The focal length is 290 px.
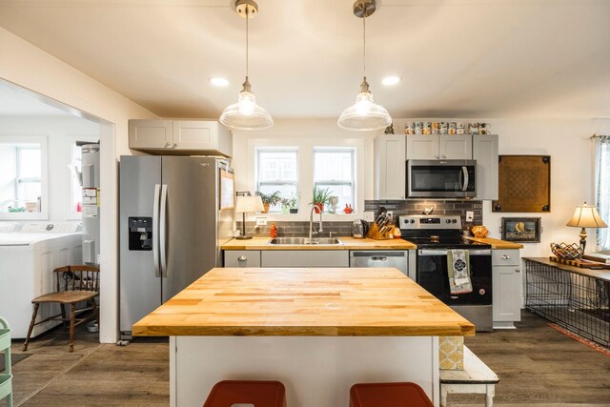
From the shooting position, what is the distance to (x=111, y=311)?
9.28 ft

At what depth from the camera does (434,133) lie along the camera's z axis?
3359 mm

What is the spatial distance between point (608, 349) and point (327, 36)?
12.1 feet

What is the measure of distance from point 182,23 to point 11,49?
1.18m

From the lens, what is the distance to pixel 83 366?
241cm

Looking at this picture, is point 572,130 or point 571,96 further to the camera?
point 572,130

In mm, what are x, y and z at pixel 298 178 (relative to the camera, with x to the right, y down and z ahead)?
(-80, -322, 3709)

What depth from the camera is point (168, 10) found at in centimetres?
160

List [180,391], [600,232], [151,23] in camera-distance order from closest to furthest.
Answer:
1. [180,391]
2. [151,23]
3. [600,232]

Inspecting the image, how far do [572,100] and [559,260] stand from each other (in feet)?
5.83

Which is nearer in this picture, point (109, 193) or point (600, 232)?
point (109, 193)

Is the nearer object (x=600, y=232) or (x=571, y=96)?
(x=571, y=96)

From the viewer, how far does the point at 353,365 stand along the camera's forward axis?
1.26 meters

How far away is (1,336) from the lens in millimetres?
1549

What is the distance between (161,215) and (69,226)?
1776mm

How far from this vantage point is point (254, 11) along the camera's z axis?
1.54 meters

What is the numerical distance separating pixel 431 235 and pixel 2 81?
13.3 ft

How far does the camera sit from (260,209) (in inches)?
133

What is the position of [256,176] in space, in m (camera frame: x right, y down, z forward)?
(-0.63, -0.35, 3.75)

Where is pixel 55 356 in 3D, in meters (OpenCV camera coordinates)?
(-2.24, 1.37, 2.57)

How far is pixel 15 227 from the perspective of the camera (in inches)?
140

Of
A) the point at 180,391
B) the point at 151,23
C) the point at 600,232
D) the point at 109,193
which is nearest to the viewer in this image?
the point at 180,391

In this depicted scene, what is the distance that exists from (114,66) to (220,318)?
226 cm
